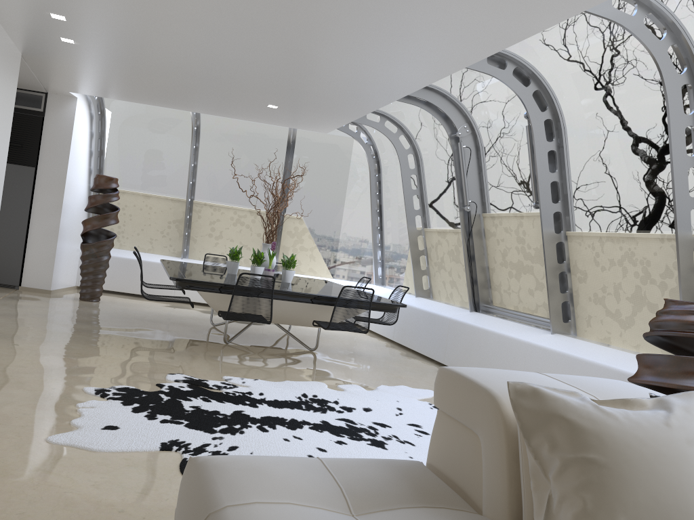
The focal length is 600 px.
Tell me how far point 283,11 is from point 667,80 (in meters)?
2.77

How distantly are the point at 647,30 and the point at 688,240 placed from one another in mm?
1514

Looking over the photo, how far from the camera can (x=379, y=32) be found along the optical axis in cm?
453

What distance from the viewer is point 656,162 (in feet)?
15.7

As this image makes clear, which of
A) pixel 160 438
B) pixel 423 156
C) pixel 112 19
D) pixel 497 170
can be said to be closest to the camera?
pixel 160 438

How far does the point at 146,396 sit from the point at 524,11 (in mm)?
3627

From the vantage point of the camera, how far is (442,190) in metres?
8.17

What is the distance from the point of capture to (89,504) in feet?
8.44

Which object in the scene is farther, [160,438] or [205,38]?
[205,38]

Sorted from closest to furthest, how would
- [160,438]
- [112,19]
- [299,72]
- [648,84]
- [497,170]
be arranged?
[160,438] < [648,84] < [112,19] < [299,72] < [497,170]

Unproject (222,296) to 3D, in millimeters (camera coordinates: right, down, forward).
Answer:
(-1280, 380, 6186)

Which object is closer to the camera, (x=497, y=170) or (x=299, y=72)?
(x=299, y=72)

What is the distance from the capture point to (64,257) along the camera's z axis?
913cm

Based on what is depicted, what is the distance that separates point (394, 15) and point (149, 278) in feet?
23.1

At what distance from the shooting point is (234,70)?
242 inches

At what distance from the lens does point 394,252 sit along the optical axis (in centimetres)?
1010

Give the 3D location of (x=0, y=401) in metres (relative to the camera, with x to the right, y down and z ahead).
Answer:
(-2.15, 0.88, 3.73)

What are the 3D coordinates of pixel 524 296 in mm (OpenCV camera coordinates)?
(1967, 410, 6669)

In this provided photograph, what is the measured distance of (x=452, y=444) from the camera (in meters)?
2.20

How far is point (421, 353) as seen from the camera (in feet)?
25.7

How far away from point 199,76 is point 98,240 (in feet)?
11.6

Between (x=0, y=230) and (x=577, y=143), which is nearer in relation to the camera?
(x=577, y=143)

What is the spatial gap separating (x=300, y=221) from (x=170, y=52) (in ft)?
15.6
